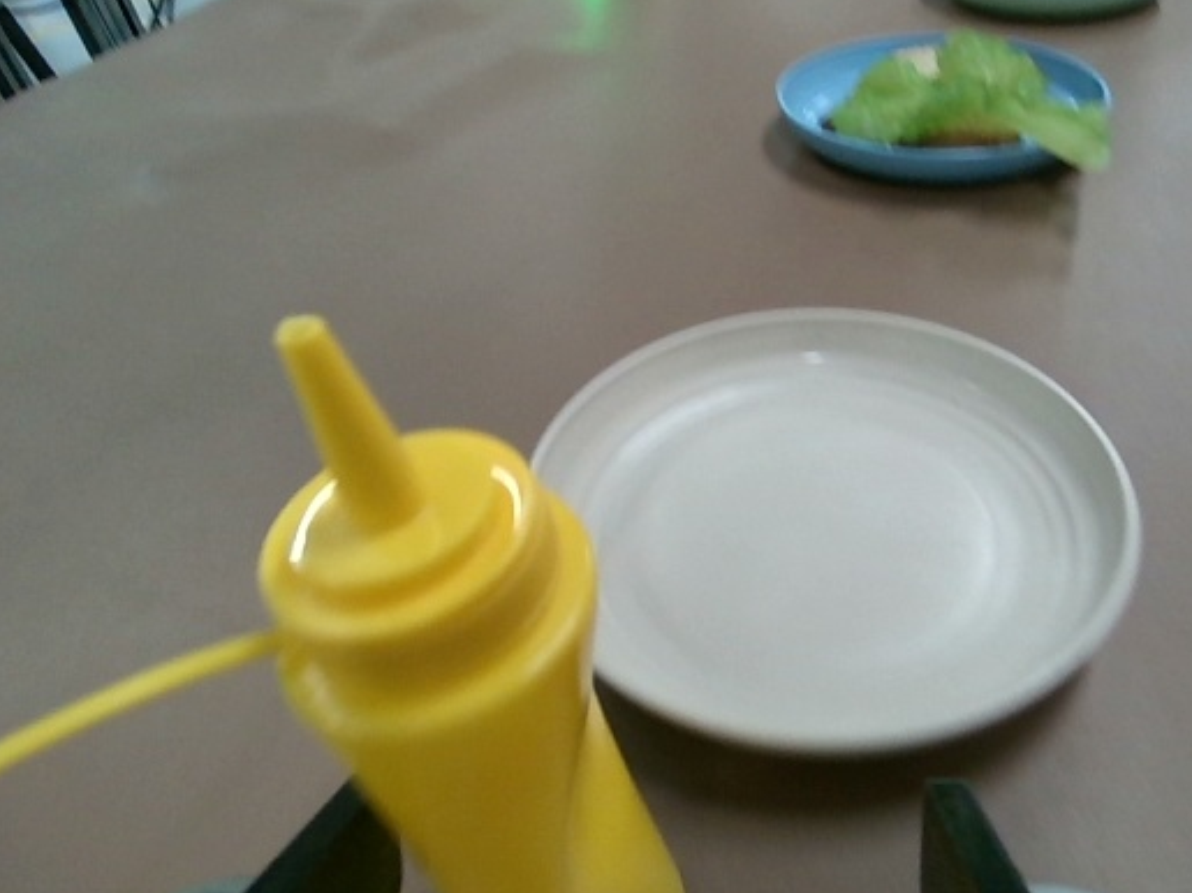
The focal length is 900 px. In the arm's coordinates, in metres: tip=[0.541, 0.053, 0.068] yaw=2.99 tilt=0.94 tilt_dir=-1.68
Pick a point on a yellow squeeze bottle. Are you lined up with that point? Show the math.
Yellow squeeze bottle: at (427, 579)
Going straight down, the gripper lands at: (668, 799)
Error right in the image: about -0.019 m
Error up in the image: about -0.012 m (measured in the arm's xy plane; from this camera angle, the point appears above the landing spot)
Image right, in the arm's axes = (cos(yaw), sin(yaw)) = (cos(2.99), sin(2.99)) = (-0.989, 0.151)
Image up, in the arm's axes = (-sin(yaw), cos(yaw)) = (-0.151, -0.989)
Move = error right * image right + error up * image up = -0.019 * (-0.989, 0.151) + (-0.012) * (-0.151, -0.989) = (0.021, 0.009) m
Goal = tip + move = (0.541, 0.053) + (0.021, 0.009) = (0.562, 0.062) m
Distance to move = sqrt(0.021^2 + 0.009^2) = 0.023 m
Lined up (within 0.02 m)? 0.023 >= 0.02, so no
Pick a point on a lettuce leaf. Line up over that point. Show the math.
Lettuce leaf: at (987, 89)
Going straight down, the gripper lands at: (668, 799)
Error right in the image: about 0.154 m
Error up in the image: about 0.406 m
Image right, in the arm's axes = (cos(yaw), sin(yaw)) = (cos(2.99), sin(2.99)) = (-0.989, 0.151)
Image up, in the arm's axes = (-sin(yaw), cos(yaw)) = (-0.151, -0.989)
Move = error right * image right + error up * image up = 0.154 * (-0.989, 0.151) + 0.406 * (-0.151, -0.989) = (-0.214, -0.378) m
Goal = tip + move = (0.541, 0.053) + (-0.214, -0.378) = (0.327, -0.325) m
Distance to move = sqrt((-0.214)^2 + (-0.378)^2) = 0.434 m
Already lined up (within 0.02 m)? 0.434 >= 0.02, so no
